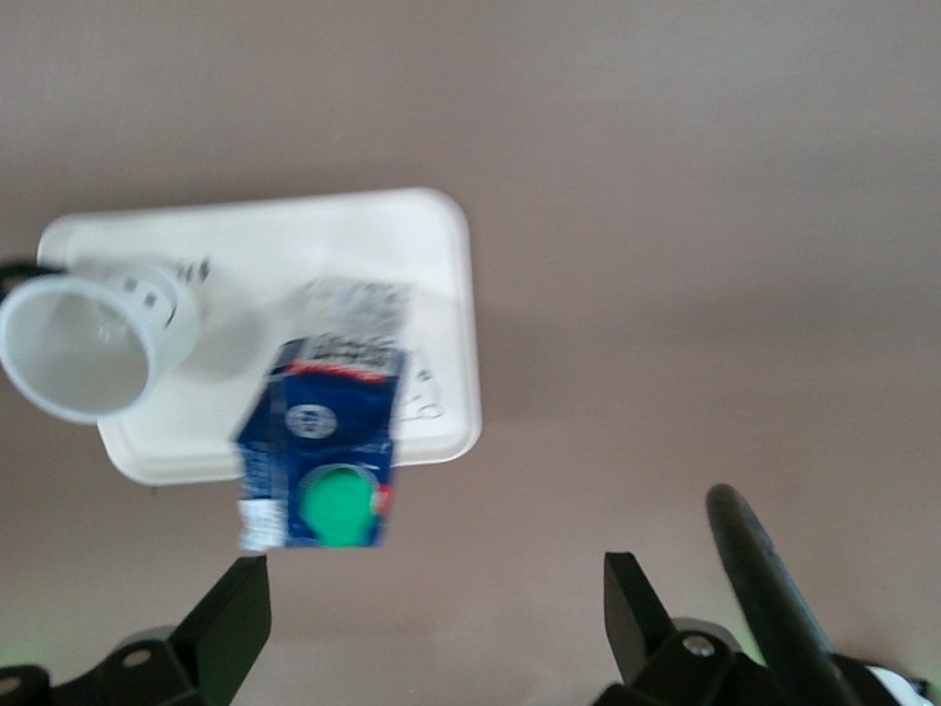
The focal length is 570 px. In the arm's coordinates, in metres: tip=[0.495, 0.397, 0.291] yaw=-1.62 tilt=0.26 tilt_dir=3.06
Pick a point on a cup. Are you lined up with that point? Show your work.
Cup: at (90, 341)
Where the gripper would land: (457, 295)
Gap right in the image ≈ -0.274 m
Gap up in the image ≈ -0.027 m
Image right, in the arm's axes = (cos(yaw), sin(yaw)) = (cos(-1.62), sin(-1.62)) = (-0.049, -0.999)
Image up, in the arm's axes = (-sin(yaw), cos(yaw)) = (0.999, -0.049)
Move = gap right · image right + gap up · image up = -0.274 · (-0.049, -0.999) + (-0.027) · (0.999, -0.049) = (-0.014, 0.275) m
Goal = tip + move = (0.495, 0.397) + (-0.014, 0.275) = (0.481, 0.672) m
Length of the move = √((-0.014)² + 0.275²) = 0.275 m
Lined up (within 0.02 m)? 0.275 ≥ 0.02, so no
